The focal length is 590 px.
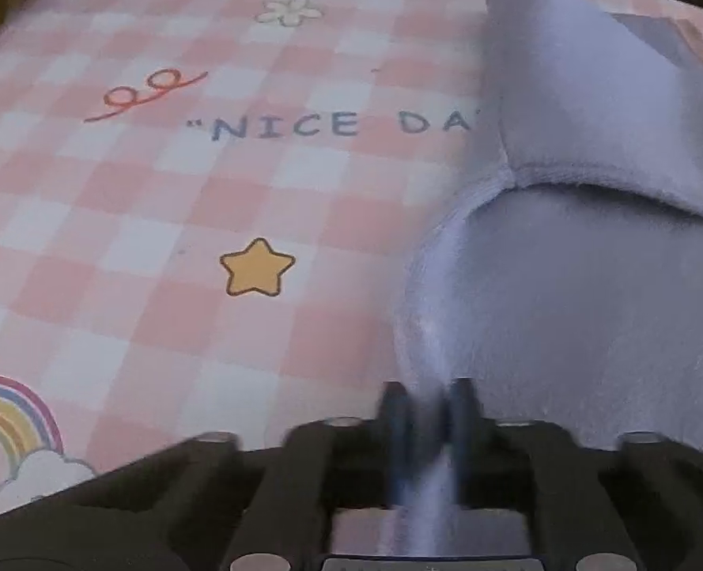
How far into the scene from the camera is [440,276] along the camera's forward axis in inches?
7.50

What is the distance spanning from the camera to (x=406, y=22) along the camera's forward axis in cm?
30.9

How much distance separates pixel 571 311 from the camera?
0.601ft

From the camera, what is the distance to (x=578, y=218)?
0.208 metres

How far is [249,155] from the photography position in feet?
0.777

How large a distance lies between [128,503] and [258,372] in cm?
9.8

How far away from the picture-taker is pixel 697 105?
0.803 feet

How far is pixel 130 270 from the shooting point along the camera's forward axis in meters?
0.200

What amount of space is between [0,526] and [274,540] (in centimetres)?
3.9

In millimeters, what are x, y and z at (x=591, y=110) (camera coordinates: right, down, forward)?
(99, -73, 224)

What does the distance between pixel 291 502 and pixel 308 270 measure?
12.9cm

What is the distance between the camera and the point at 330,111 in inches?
10.05

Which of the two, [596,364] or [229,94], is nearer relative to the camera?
[596,364]

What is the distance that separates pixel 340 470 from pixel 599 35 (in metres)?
0.255

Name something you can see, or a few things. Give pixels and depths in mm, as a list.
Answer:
- lavender sleeve [685,136]: 229 mm
- pink checked tablecloth [62,213]: 216 mm

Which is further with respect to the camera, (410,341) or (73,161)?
(73,161)

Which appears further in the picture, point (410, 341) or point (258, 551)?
point (410, 341)

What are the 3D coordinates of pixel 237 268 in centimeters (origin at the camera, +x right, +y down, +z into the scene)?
(-3.9, -0.6, 20.2)
